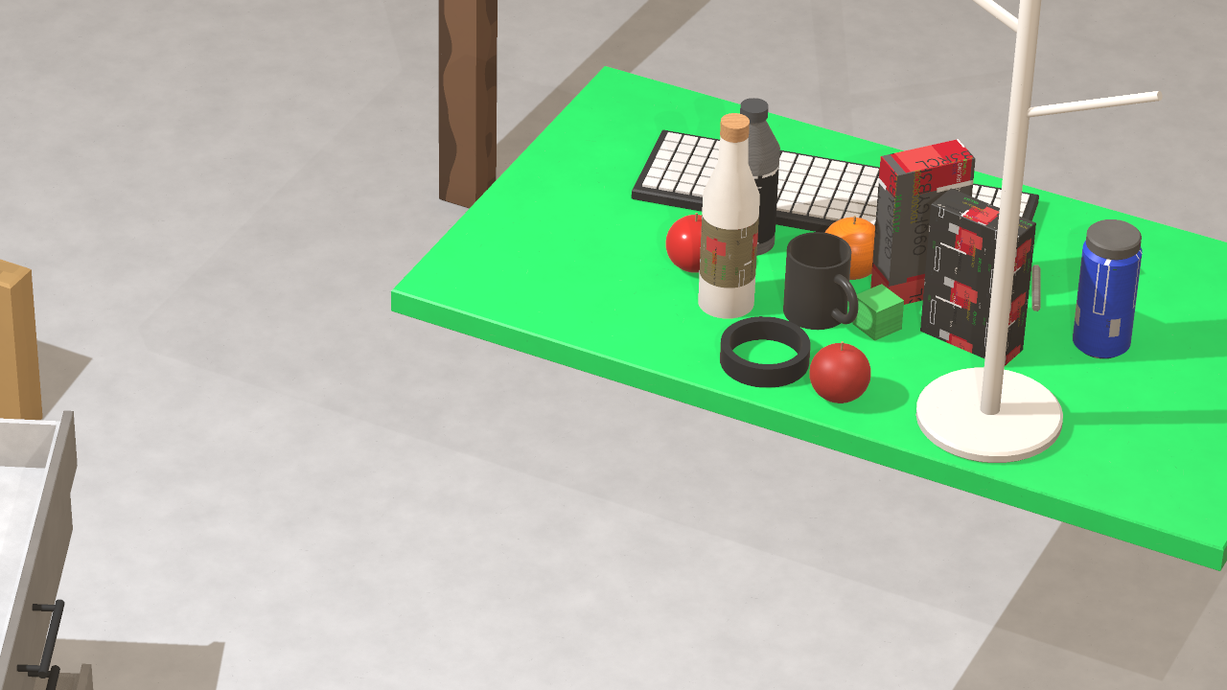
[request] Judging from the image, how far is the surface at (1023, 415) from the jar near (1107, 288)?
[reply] ~0.17 m.
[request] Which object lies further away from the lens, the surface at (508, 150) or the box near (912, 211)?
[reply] The surface at (508, 150).
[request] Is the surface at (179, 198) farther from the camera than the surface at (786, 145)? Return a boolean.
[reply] True
